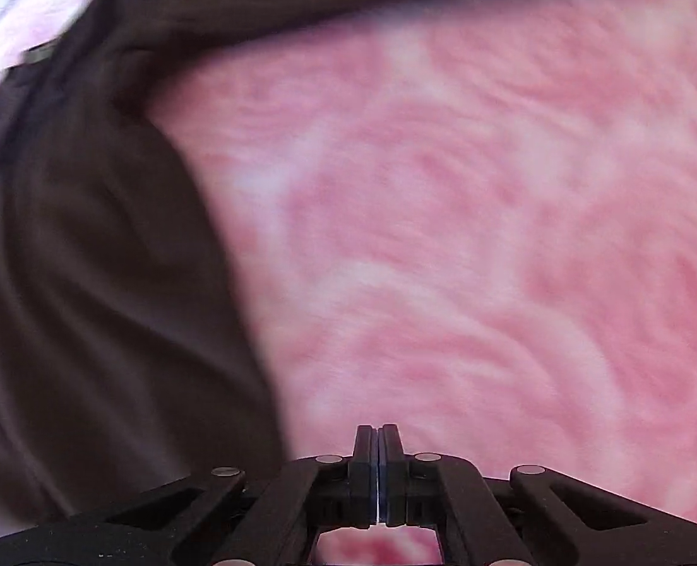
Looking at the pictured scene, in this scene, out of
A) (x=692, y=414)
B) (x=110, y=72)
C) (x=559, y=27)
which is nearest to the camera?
(x=692, y=414)

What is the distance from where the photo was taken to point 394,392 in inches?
8.41

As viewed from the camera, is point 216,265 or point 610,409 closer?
point 610,409

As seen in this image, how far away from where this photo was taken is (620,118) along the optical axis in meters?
0.211

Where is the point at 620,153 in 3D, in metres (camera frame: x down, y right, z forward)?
(-0.069, 0.138, 0.207)

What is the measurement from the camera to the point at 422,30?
0.853ft

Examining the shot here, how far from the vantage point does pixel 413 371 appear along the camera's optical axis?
0.214 metres

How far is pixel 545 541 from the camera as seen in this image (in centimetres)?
6.2

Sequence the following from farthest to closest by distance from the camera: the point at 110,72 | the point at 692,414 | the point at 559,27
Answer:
the point at 110,72
the point at 559,27
the point at 692,414

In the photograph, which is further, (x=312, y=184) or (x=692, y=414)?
(x=312, y=184)

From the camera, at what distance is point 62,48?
0.379m

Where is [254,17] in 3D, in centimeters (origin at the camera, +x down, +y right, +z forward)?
(-19.4, -7.0, 30.1)

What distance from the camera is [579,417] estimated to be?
18.6cm

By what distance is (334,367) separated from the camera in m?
0.225

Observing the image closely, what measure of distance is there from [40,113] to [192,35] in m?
0.191

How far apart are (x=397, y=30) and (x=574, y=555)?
289 mm

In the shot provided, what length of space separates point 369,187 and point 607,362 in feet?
0.480

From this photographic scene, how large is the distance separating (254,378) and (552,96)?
217mm

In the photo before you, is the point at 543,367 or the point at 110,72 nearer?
the point at 543,367

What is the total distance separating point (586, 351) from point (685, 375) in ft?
0.172

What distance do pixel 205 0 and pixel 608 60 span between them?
0.301m

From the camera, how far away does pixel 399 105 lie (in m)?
0.251

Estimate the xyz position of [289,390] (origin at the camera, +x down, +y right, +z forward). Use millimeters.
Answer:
(53, -29, 228)
